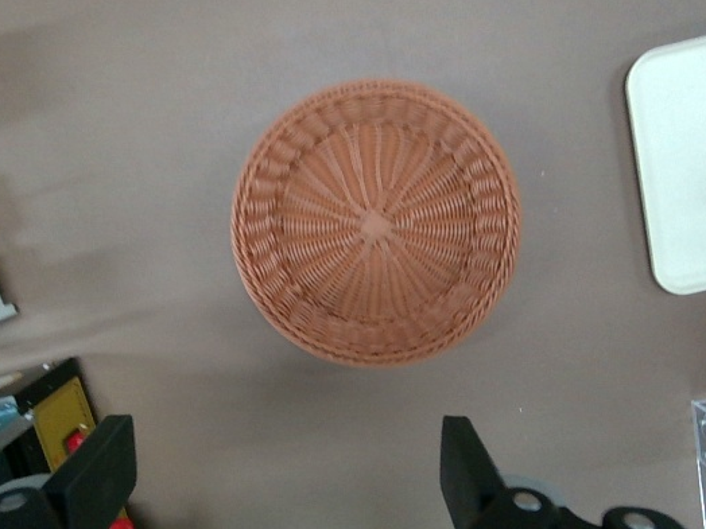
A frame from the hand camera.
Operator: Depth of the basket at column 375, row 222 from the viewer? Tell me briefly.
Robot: Its depth is about 0.570 metres.
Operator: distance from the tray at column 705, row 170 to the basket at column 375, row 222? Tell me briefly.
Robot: Estimated: 0.360 metres.
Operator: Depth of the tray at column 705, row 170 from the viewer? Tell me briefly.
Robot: 0.575 metres.
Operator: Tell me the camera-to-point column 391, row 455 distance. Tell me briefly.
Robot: 0.632 metres.
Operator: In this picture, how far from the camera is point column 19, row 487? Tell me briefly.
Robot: It's roughly 0.106 metres from the lens.
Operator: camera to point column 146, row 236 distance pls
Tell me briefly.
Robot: Depth: 0.586 metres.
